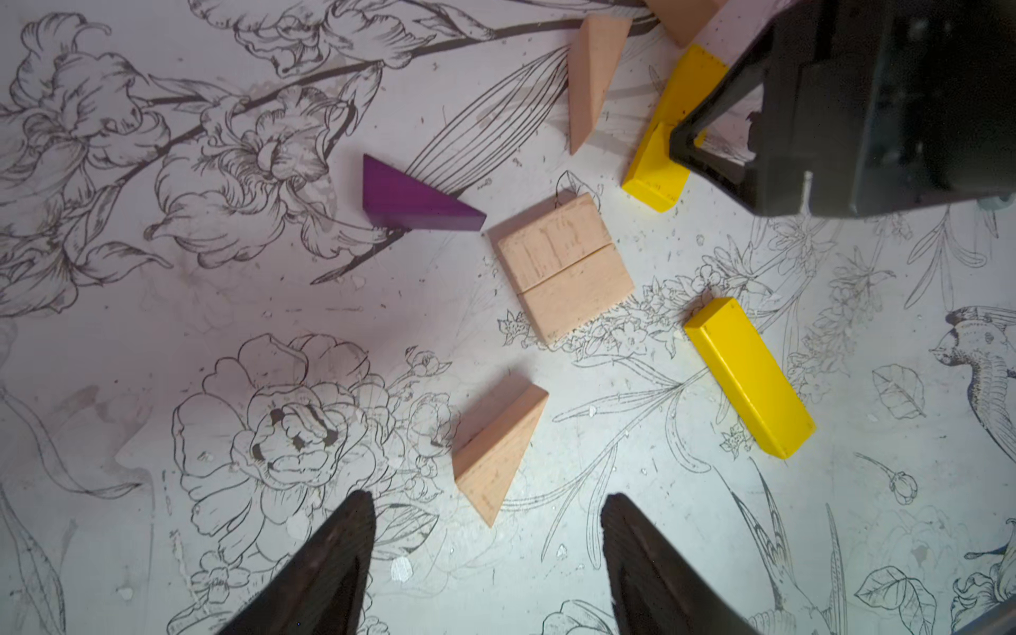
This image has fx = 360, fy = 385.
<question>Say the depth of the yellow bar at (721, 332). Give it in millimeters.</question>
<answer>It's 206 mm away.</answer>
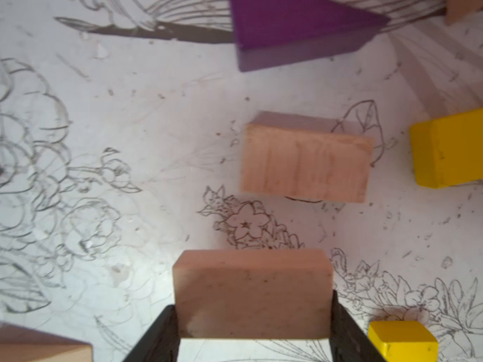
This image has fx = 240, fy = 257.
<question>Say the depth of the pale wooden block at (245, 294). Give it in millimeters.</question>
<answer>It's 89 mm away.</answer>
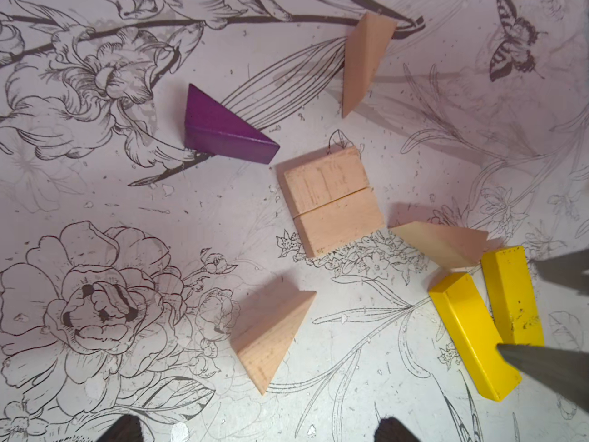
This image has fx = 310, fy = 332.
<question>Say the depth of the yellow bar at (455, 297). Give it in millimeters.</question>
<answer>It's 230 mm away.</answer>
